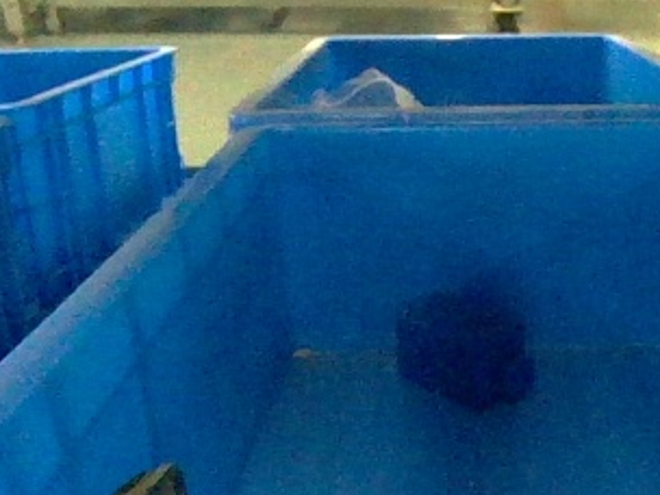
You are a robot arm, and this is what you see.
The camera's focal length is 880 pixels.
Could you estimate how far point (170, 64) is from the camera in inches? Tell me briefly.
Depth: 41.1 inches.
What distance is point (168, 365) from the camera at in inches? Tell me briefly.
Somewhere near 14.2 inches.
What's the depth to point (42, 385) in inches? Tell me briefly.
10.0 inches.
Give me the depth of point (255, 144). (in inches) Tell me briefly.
21.4 inches.
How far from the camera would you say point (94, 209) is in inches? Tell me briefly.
Around 32.0 inches.
